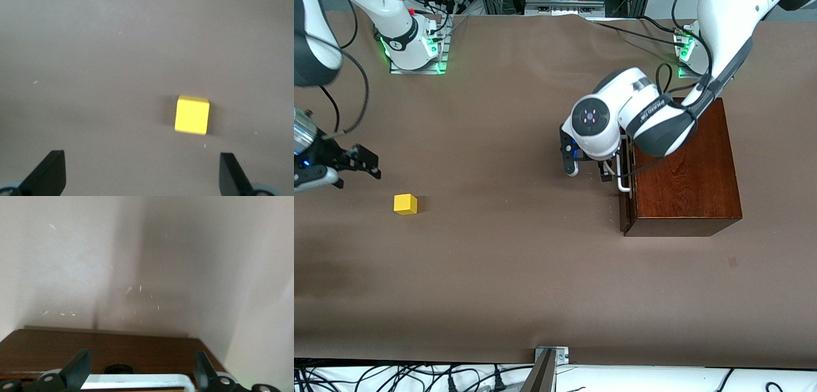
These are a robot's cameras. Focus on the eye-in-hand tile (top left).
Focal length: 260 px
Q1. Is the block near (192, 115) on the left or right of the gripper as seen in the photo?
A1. right

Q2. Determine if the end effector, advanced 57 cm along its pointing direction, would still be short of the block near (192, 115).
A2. no

